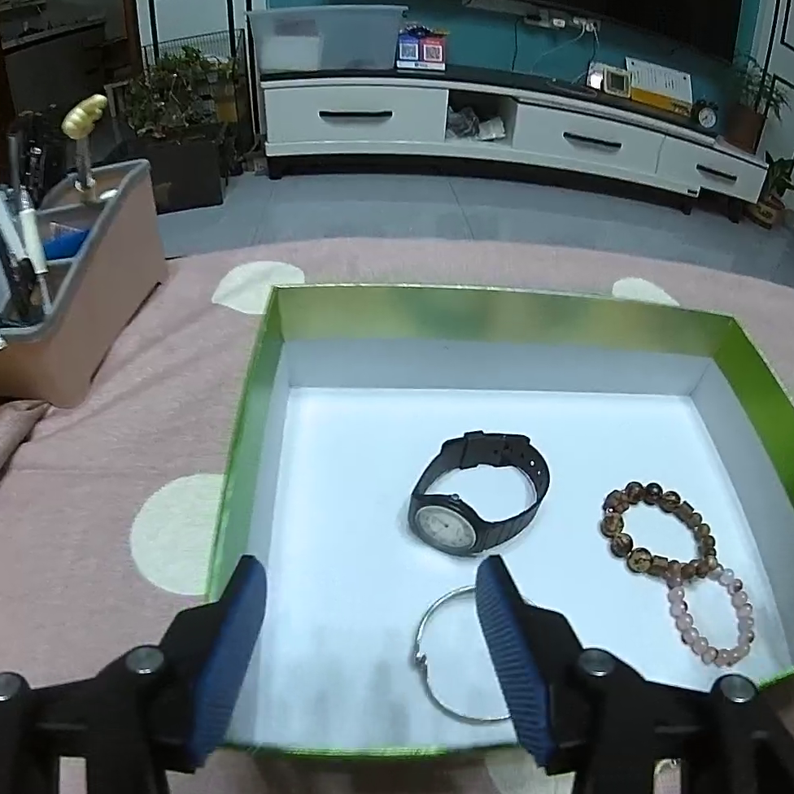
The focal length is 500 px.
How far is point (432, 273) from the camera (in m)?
0.37
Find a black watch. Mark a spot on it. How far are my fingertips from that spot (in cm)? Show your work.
Where the fingertips would meet: at (367, 568), depth ≈ 13.1 cm
Black watch: at (442, 522), depth ≈ 21.3 cm
Forward = object depth - fingertip depth = 21.3 - 13.1 = 8.2 cm
Right of the fingertips ≈ 3.3 cm
Down from the fingertips ≈ 0.2 cm
Distance = √(forward² + right² + down²) = √(8.2² + 3.3² + 0.2²) = 8.8 cm
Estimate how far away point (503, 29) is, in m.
1.35
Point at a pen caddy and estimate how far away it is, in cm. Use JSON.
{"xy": [50, 360], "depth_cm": 25.4}
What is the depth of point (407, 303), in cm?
24.5
